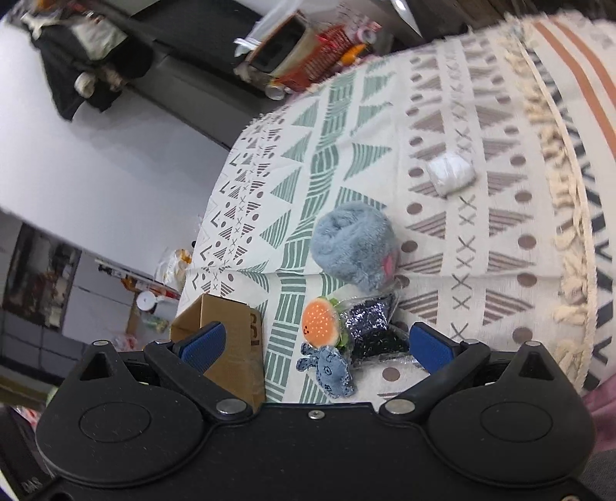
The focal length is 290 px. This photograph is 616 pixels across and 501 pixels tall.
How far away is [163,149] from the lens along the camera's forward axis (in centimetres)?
140.5

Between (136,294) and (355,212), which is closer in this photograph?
(355,212)

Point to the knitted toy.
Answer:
(327, 370)

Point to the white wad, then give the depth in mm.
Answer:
(450, 172), 254 mm

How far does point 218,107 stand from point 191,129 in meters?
0.297

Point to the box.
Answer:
(227,328)

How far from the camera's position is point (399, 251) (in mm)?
290

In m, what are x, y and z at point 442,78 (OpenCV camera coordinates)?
(0.177, -0.245, 0.320)

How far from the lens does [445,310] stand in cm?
23.6

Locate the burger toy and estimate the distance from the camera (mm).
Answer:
(321,323), 287 mm

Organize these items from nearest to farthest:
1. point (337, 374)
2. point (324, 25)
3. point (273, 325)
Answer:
point (337, 374) → point (273, 325) → point (324, 25)

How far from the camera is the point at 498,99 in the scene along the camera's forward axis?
25.3 centimetres

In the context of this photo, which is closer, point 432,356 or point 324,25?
point 432,356

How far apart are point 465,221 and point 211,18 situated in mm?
941

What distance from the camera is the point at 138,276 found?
60.64 inches

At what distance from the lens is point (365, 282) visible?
246 mm

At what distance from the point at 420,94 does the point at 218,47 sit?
0.604 m

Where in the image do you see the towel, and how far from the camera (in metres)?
[352,244], 0.245 metres

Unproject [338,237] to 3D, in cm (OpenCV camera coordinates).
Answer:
(2.0, -1.4, 25.7)

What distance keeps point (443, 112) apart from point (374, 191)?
0.137m

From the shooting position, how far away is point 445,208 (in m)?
0.273

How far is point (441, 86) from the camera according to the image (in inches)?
12.60
